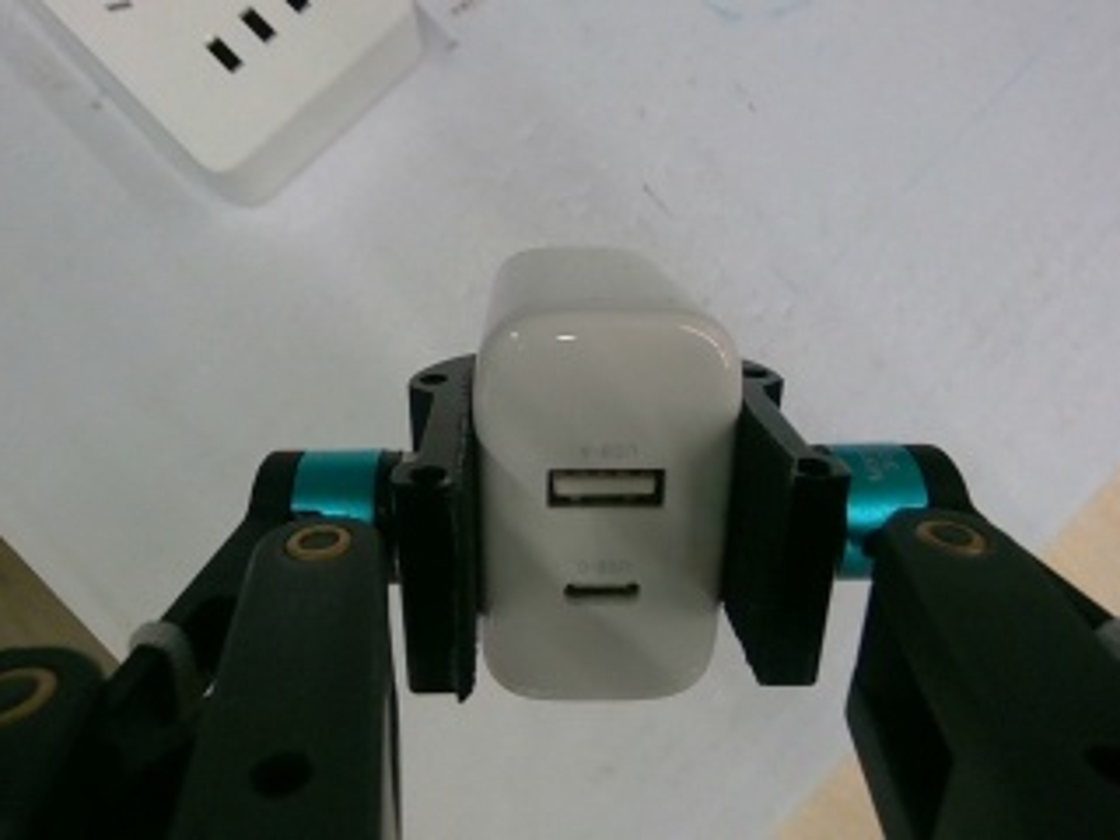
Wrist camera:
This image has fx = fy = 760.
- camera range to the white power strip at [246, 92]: 0.23 metres.
